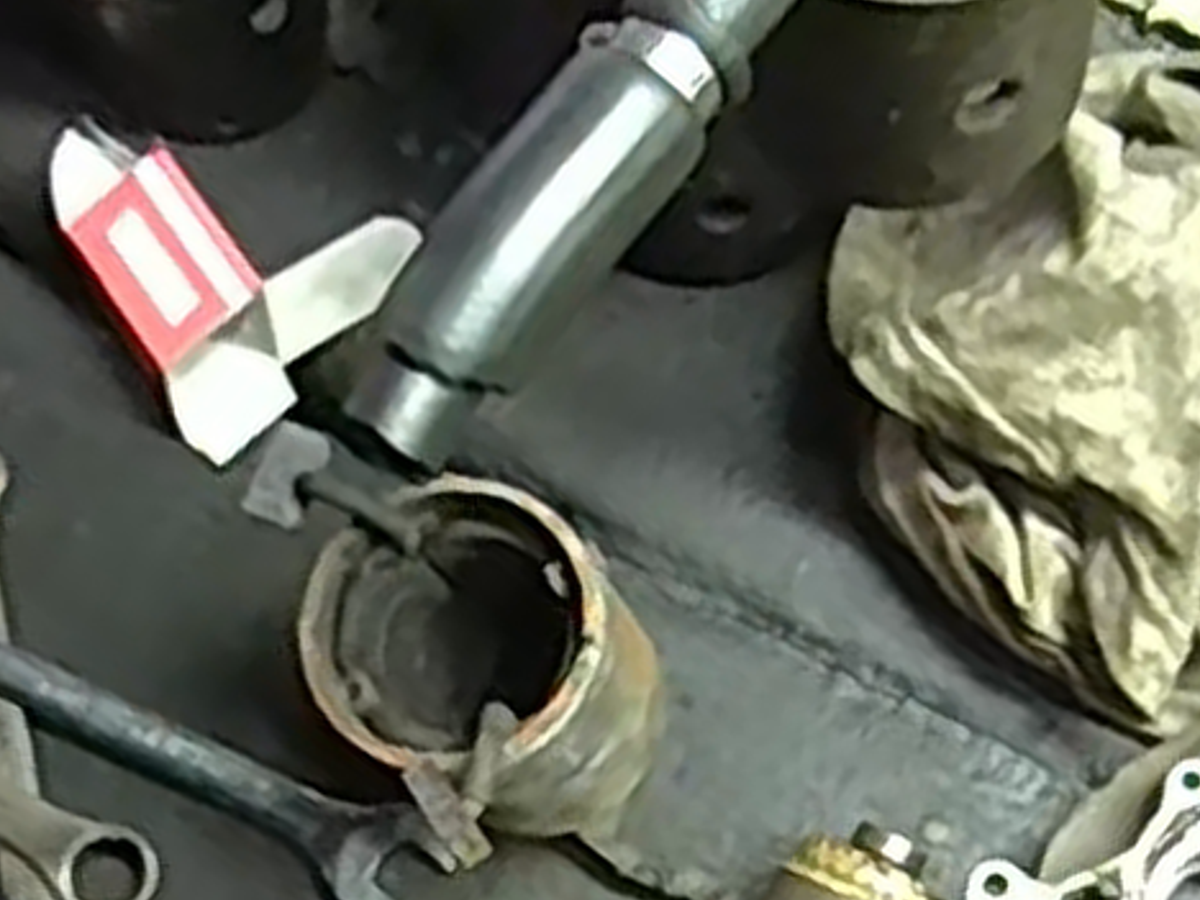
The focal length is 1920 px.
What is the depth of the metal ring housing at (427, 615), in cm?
51.6
